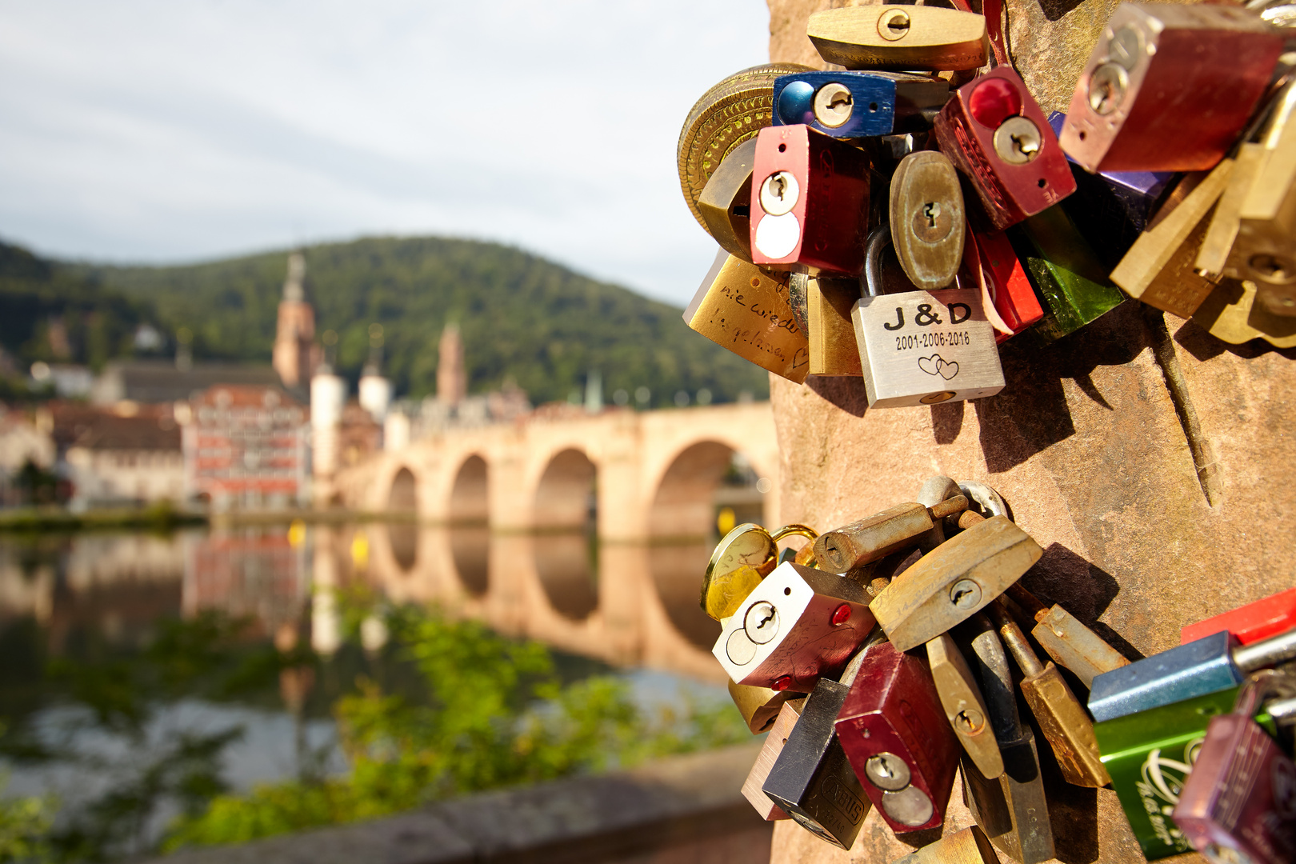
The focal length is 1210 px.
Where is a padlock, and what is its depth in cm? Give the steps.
Pixel: (821, 767)
Endpoints: (821, 837), (823, 679)
Size in pixels = sqrt((823 - 821)^2 + (837 - 679)^2) = 158 px
Real size ≈ 4.2 cm
Distance from the camera = focal length * real size / size in pixels = 1210 * 4.2 / 158 = 32.2 cm
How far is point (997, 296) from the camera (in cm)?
31.2
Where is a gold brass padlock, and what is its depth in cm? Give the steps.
Pixel: (1054, 709)
Endpoints: (994, 602), (1098, 786)
Size in pixels = sqrt((1098 - 994)^2 + (786 - 602)^2) = 211 px
Real size ≈ 5.3 cm
Distance from the camera = focal length * real size / size in pixels = 1210 * 5.3 / 211 = 30.4 cm
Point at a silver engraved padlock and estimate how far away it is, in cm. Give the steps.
Pixel: (922, 341)
Endpoints: (861, 280), (992, 395)
Size in pixels = sqrt((992 - 861)^2 + (395 - 280)^2) = 174 px
Real size ≈ 4.5 cm
Distance from the camera = focal length * real size / size in pixels = 1210 * 4.5 / 174 = 31.3 cm
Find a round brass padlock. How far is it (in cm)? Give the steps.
Pixel: (725, 125)
Endpoints: (679, 184), (771, 64)
Size in pixels = sqrt((771 - 679)^2 + (184 - 64)^2) = 151 px
Real size ≈ 4.3 cm
Distance from the camera = focal length * real size / size in pixels = 1210 * 4.3 / 151 = 34.5 cm
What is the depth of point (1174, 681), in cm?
26.3
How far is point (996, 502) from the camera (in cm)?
35.1
